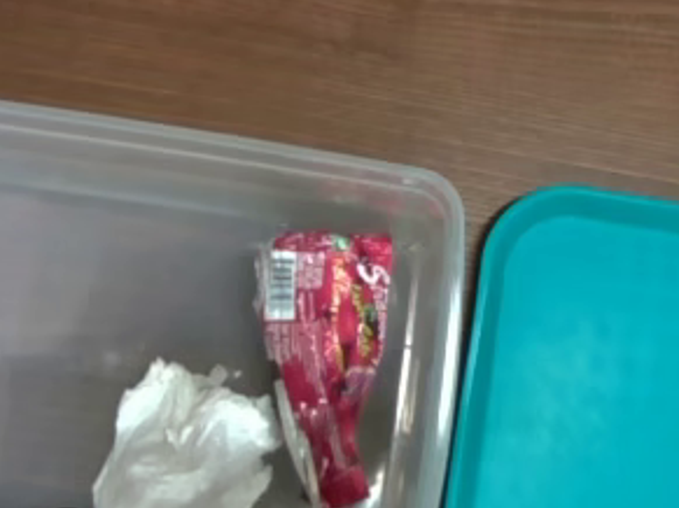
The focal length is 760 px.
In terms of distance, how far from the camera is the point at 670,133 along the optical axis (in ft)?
1.363

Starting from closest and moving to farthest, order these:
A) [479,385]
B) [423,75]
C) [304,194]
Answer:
[304,194] < [479,385] < [423,75]

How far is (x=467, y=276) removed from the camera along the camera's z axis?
1.325ft

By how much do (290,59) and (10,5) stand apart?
0.150 metres

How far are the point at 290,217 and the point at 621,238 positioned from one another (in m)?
0.180

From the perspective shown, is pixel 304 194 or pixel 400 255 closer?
pixel 304 194

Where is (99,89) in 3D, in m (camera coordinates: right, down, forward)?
(-0.125, -0.087, 0.432)

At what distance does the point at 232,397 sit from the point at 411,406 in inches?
3.66

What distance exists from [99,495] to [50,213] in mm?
149

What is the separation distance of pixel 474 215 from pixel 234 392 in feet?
0.515

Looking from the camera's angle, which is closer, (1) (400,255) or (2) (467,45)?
(1) (400,255)

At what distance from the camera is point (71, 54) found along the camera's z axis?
1.430ft

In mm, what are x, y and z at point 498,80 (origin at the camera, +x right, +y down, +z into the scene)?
(90, -98, 424)

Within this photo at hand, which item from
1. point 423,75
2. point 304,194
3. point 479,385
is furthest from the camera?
point 423,75

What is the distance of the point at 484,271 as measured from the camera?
0.397 meters

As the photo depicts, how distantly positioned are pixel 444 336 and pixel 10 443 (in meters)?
0.234

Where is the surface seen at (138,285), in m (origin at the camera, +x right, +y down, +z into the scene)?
(-0.100, 0.017, 0.410)

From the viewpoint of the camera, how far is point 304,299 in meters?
0.375

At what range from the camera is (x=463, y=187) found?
1.360ft

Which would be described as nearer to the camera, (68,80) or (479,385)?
(479,385)

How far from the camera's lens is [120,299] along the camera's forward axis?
0.409 metres

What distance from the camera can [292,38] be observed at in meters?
0.432

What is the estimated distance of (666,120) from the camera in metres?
0.417
